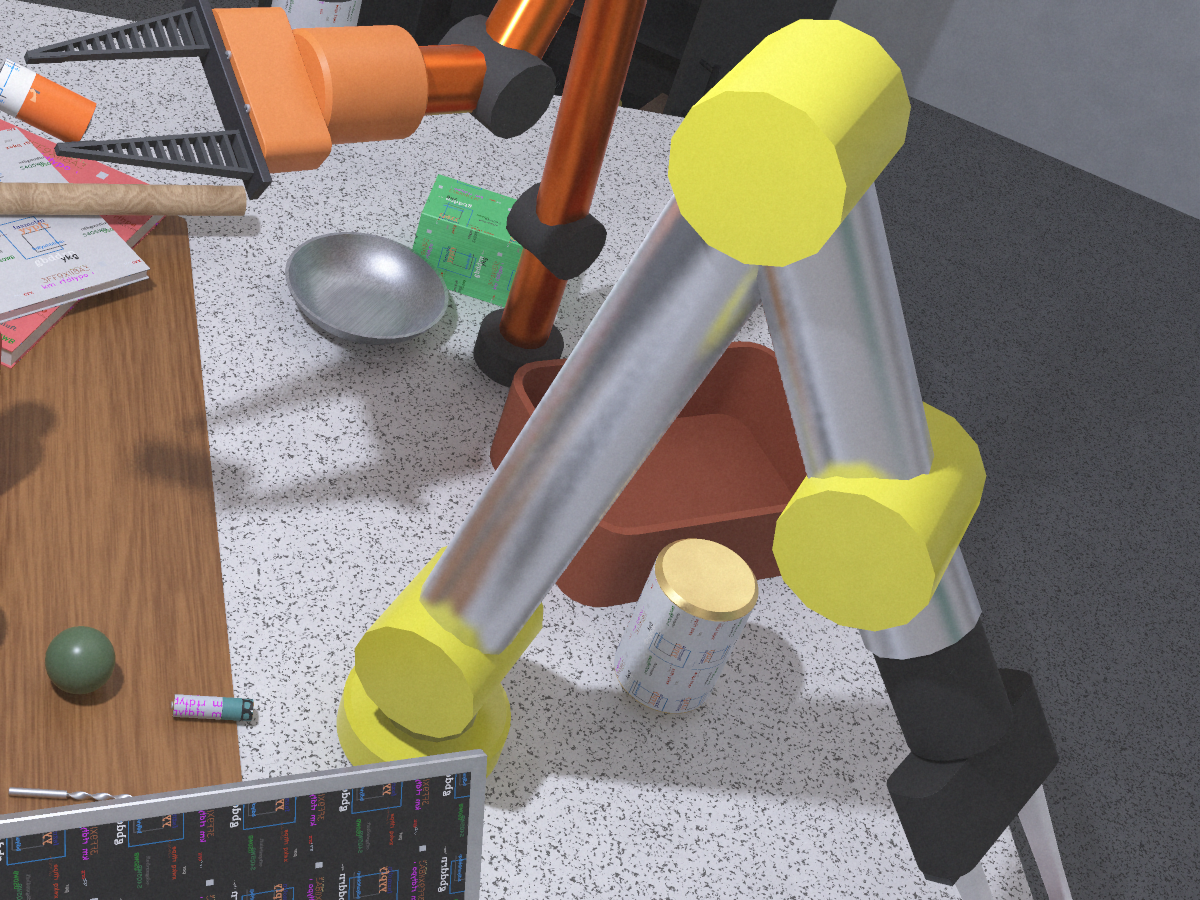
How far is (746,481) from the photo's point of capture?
1.44 meters

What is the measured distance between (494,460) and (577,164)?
9.39 inches

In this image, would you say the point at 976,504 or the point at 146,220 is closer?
the point at 976,504

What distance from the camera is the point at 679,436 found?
4.773 feet

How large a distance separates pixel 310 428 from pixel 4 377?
0.23 metres

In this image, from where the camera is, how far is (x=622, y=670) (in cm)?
123.6

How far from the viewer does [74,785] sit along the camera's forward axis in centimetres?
106.6

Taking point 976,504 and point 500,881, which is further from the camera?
point 500,881

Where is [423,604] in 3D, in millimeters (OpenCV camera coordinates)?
(-107, 94, 1063)

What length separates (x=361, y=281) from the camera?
1484 millimetres

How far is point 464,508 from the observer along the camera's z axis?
1.33 metres

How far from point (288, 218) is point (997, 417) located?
1850mm

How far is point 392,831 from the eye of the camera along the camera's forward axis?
92.3 cm

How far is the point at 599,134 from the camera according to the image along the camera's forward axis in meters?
1.29

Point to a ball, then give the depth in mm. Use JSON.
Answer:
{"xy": [80, 660], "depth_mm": 1087}

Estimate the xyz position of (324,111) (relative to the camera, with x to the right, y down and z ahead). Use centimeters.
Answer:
(-15.7, -19.3, 100.2)

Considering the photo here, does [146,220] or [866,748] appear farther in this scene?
[146,220]

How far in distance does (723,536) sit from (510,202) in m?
0.39
